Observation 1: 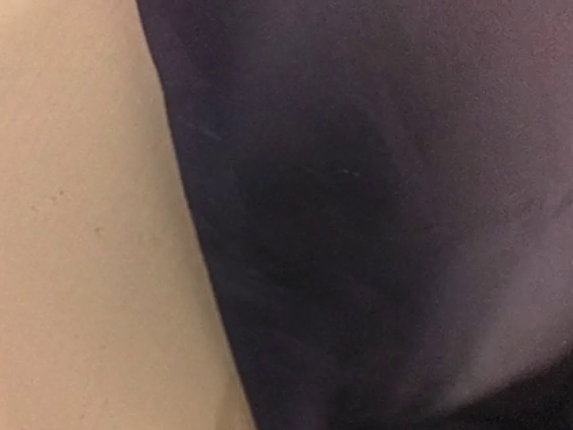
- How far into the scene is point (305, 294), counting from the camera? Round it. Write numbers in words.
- Ten centimetres.
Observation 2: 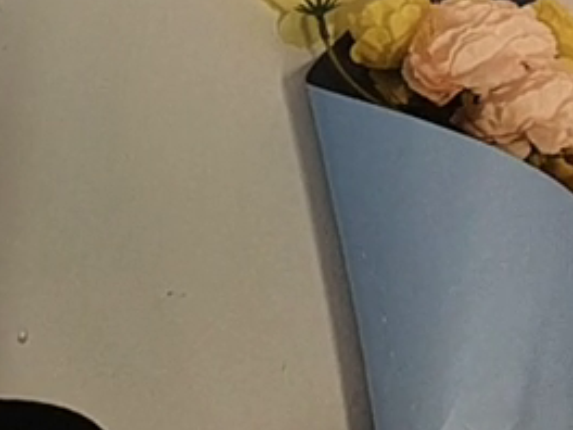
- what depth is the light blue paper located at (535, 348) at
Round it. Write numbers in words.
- Thirty centimetres.
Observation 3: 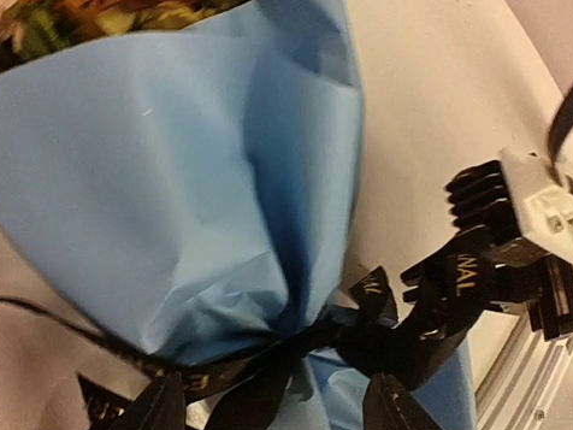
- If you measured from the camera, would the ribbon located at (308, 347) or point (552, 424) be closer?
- The ribbon located at (308, 347).
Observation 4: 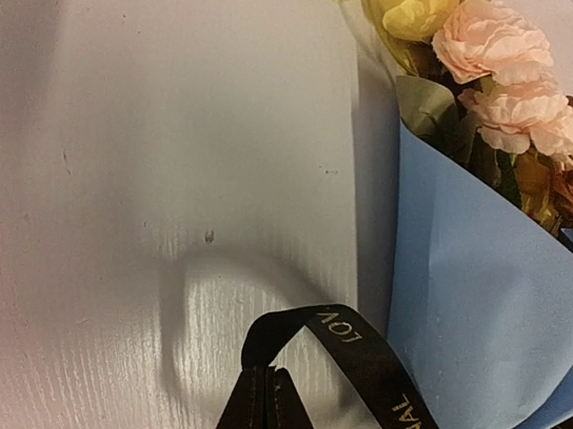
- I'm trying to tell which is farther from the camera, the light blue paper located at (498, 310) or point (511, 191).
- Point (511, 191).
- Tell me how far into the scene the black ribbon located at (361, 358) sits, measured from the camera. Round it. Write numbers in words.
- Fourteen centimetres.
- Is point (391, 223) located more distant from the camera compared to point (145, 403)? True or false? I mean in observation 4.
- True.
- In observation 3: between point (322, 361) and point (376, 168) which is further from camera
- Point (376, 168).
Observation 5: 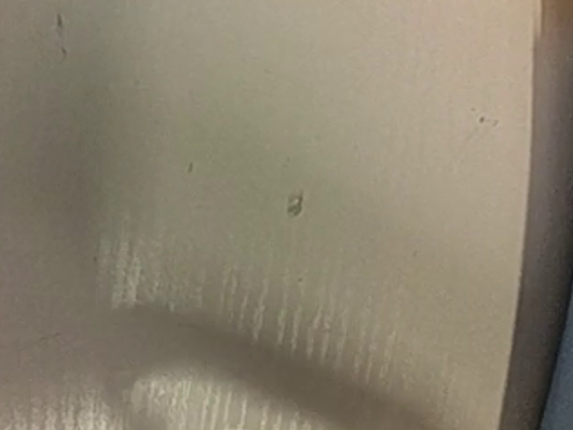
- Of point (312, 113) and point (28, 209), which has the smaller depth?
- Point (28, 209).
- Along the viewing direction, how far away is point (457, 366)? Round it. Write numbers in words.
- Seventeen centimetres.
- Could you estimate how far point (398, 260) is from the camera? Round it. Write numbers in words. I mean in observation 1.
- Ten centimetres.
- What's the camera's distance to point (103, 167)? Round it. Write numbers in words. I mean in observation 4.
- Eleven centimetres.
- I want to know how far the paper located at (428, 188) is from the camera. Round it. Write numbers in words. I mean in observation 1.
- Eleven centimetres.
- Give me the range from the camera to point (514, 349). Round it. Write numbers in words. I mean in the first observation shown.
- Eleven centimetres.
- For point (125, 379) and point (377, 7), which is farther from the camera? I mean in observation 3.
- Point (377, 7).
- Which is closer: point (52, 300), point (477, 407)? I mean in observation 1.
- Point (52, 300).
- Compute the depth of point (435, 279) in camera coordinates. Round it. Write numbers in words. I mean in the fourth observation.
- Fourteen centimetres.
